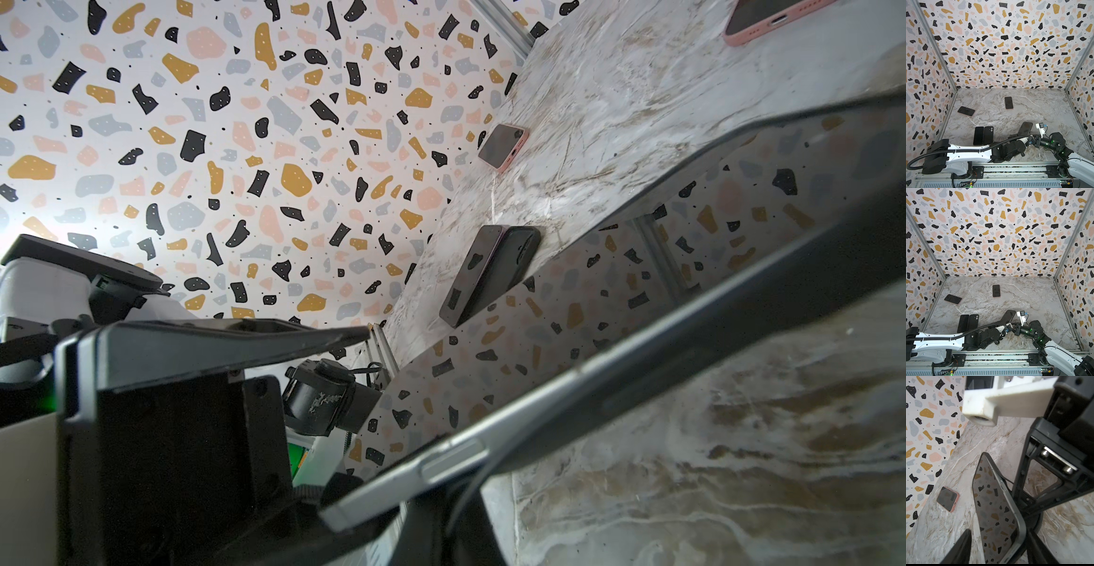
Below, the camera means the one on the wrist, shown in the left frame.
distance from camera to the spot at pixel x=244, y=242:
0.674 metres
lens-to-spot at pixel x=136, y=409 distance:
0.105 metres
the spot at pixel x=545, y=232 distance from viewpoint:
0.358 metres
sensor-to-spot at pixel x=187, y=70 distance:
0.601 metres
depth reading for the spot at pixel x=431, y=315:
0.521 metres
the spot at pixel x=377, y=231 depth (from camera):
0.750 metres
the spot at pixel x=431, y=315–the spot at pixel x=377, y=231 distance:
0.312 metres
